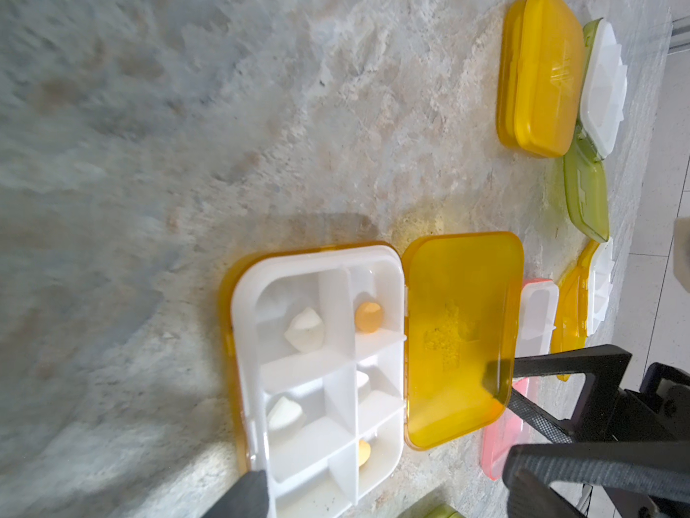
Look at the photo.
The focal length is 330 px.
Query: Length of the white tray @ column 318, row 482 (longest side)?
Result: ~9.5 centimetres
